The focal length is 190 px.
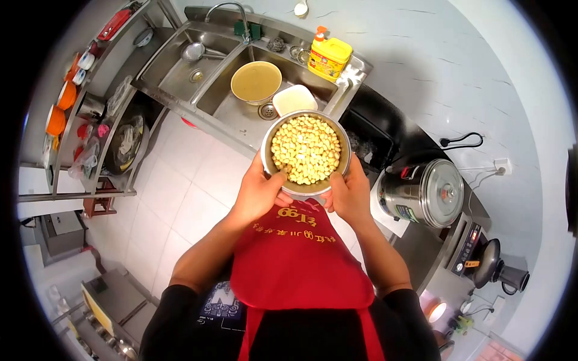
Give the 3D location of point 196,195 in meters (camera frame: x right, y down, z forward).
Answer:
(-0.884, 0.042, 1.420)

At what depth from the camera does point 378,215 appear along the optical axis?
4.046 feet

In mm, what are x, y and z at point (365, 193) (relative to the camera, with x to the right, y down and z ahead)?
(114, 6, 305)

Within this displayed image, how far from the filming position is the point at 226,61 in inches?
26.31

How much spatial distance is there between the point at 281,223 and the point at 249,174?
0.429 ft

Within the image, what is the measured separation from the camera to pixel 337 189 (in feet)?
1.025

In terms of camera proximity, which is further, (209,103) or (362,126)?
(362,126)

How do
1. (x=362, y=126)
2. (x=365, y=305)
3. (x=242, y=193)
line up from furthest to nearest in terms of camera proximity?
(x=362, y=126), (x=242, y=193), (x=365, y=305)

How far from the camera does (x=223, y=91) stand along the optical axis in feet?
2.526

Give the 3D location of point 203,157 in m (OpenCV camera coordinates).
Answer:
(-0.779, -0.271, 1.349)

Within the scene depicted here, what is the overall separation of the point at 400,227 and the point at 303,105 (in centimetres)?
113.4

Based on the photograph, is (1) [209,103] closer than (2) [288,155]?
No

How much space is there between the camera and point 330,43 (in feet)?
1.622

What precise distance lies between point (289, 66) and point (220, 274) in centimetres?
96.7

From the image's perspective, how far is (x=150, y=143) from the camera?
1.225 metres

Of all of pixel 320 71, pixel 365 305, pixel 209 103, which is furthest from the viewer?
pixel 209 103

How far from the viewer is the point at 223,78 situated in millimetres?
716

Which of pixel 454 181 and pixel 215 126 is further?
pixel 454 181

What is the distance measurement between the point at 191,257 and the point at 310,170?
28.9 cm

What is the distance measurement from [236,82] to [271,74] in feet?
0.557

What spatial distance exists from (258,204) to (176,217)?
5.090 feet

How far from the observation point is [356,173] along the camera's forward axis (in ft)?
1.001

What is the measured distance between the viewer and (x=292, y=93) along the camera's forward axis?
0.817 m
